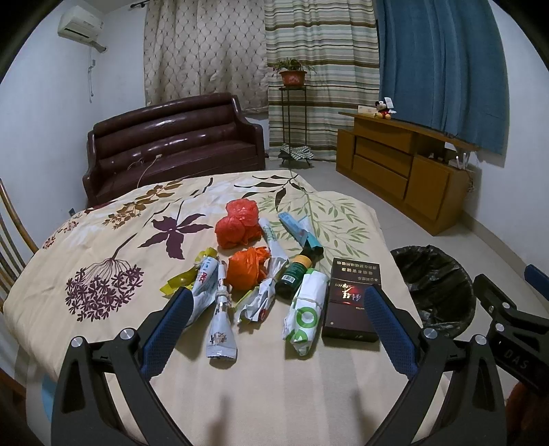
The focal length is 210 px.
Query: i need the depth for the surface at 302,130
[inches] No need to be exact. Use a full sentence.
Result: Along the camera's viewing axis, the surface at 302,130 is 90 in out.
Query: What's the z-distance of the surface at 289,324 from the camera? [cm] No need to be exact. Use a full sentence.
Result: The surface at 289,324 lies at roughly 16 cm from the camera.
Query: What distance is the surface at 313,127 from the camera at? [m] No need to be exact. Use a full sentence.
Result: From the lens, the surface at 313,127 is about 2.29 m away.
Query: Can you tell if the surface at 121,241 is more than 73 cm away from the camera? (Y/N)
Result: N.
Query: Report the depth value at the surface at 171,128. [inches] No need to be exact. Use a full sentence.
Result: From where the picture was taken, the surface at 171,128 is about 77 in away.
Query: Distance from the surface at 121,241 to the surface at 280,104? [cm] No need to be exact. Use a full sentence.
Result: Going straight from the surface at 280,104 to the surface at 121,241 covers 252 cm.
